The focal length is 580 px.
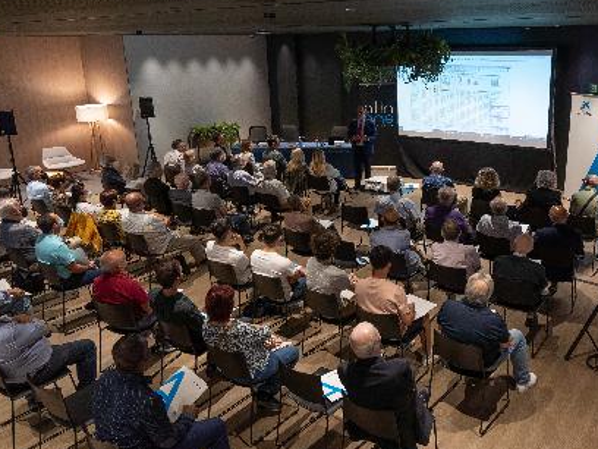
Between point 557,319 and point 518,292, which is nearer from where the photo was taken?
point 518,292

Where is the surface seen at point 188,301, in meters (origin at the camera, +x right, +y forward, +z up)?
(-0.91, 4.95, -0.64)

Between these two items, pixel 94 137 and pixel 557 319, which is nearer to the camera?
pixel 557 319

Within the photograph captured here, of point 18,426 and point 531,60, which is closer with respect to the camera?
point 18,426

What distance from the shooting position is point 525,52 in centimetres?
1077

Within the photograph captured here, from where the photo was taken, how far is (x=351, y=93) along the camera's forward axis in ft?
46.9

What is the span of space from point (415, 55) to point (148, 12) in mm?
4741

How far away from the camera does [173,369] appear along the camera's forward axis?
5.77 metres

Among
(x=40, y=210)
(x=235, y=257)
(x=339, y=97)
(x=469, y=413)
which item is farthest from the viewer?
(x=339, y=97)

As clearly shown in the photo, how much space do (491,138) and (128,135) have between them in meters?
8.62

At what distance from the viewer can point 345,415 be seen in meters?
3.98

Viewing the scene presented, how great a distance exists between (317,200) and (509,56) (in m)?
4.76

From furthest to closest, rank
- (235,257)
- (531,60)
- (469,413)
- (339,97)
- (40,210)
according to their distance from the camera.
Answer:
(339,97), (531,60), (40,210), (235,257), (469,413)

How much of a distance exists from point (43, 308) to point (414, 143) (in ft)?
28.9

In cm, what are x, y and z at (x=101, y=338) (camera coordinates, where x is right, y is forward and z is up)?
(-208, 646, -121)

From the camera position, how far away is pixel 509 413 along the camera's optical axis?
15.7 feet

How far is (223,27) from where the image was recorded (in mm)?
9734

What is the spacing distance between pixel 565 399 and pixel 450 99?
852cm

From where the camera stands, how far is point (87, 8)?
5062 mm

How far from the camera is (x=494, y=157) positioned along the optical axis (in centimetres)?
1197

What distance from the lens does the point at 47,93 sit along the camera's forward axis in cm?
1461

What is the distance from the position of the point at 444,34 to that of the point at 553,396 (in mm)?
9008

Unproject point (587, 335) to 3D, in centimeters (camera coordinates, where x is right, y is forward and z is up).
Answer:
(303, 587, -117)
